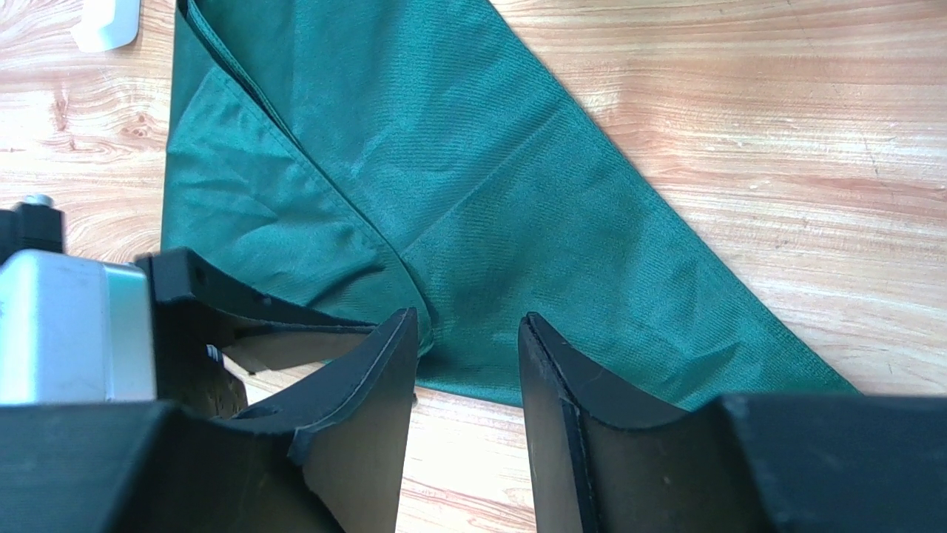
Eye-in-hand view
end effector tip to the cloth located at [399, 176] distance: 15.6 cm
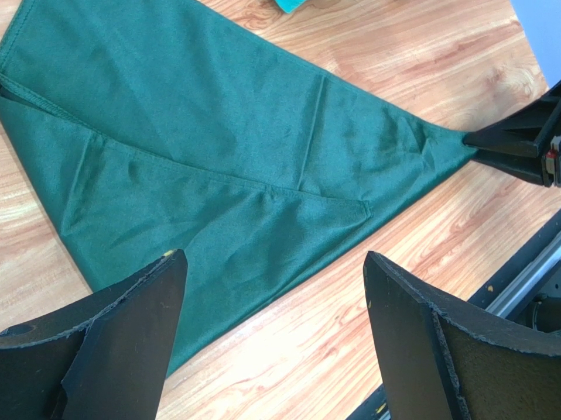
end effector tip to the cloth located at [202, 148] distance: 19.2 cm
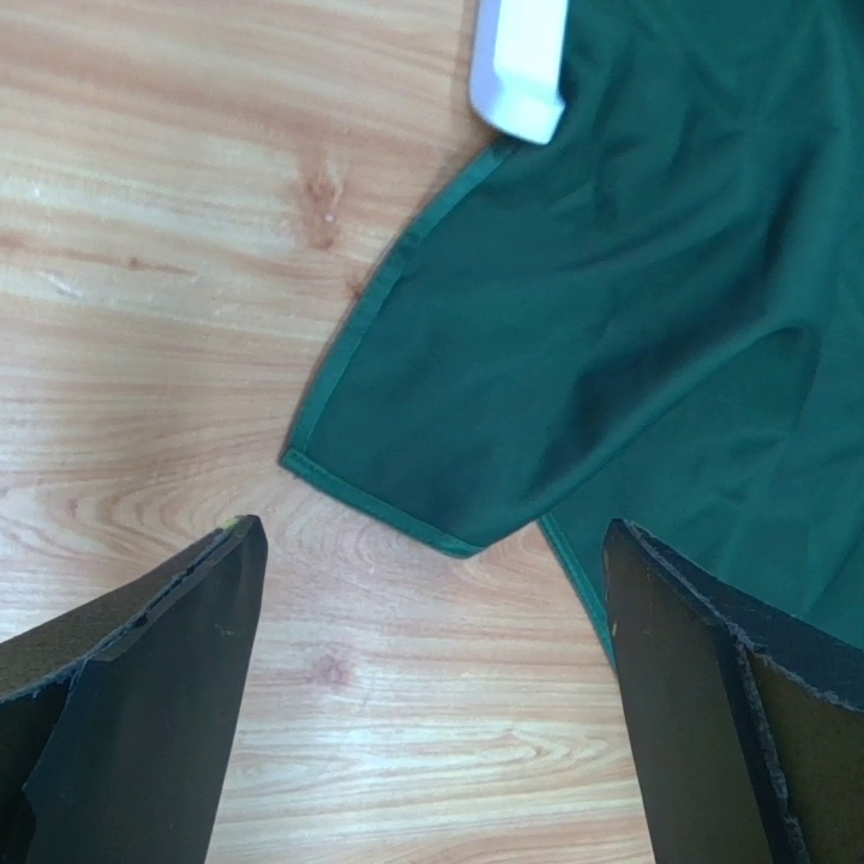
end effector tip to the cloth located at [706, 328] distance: 24.6 cm
